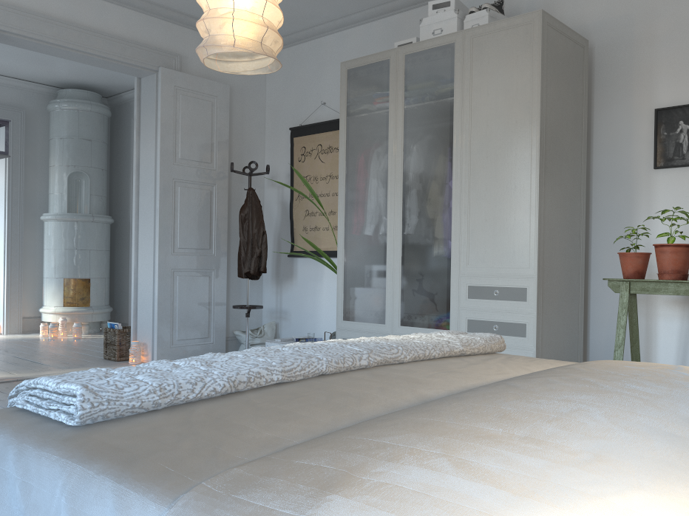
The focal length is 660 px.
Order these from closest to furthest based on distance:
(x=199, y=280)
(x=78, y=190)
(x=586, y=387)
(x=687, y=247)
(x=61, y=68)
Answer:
(x=586, y=387), (x=687, y=247), (x=199, y=280), (x=61, y=68), (x=78, y=190)

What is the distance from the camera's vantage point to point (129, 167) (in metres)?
7.83

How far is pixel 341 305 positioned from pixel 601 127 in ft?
6.42

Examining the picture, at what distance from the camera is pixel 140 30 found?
5.11 m

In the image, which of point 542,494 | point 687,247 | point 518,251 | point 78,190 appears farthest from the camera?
point 78,190

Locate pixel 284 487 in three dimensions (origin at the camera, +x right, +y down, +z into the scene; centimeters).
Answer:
(-7, 28, 78)

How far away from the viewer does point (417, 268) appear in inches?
263

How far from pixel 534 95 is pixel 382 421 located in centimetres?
285

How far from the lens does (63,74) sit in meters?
7.08

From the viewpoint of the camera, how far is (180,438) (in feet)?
3.39

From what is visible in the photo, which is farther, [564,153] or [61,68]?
[61,68]

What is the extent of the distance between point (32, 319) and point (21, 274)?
0.53 metres

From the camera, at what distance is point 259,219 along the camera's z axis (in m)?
5.36

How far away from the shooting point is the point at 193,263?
17.6ft

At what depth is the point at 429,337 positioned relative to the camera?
2.00 meters

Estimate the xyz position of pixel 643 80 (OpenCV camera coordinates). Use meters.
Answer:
(1.73, -1.03, 3.79)

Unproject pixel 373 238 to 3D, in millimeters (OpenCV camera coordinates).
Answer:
(299, -204, 6709)

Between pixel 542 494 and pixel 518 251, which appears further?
pixel 518 251

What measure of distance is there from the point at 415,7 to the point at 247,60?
8.48 ft

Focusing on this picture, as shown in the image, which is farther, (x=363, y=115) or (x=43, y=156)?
(x=43, y=156)

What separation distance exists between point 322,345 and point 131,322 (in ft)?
13.4

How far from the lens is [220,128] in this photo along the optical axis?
18.3 feet

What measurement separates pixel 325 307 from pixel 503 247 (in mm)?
2226
